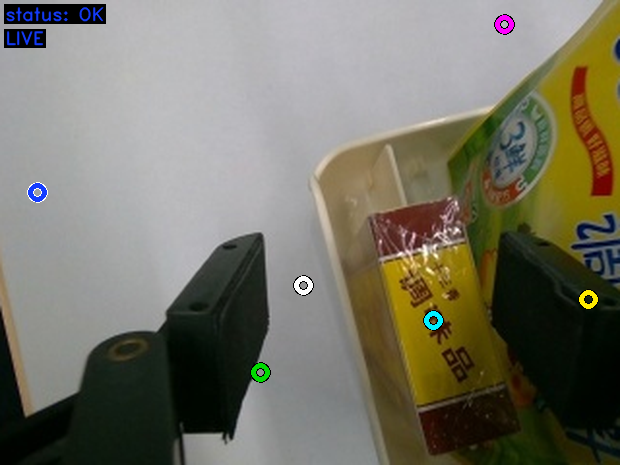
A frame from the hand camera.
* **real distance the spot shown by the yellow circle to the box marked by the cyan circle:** 42 mm
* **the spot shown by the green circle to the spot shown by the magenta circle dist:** 248 mm
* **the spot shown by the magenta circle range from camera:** 248 mm
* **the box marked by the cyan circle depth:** 102 mm
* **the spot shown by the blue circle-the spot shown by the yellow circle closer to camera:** The spot shown by the yellow circle
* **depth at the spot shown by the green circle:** 217 mm
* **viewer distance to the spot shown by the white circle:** 224 mm
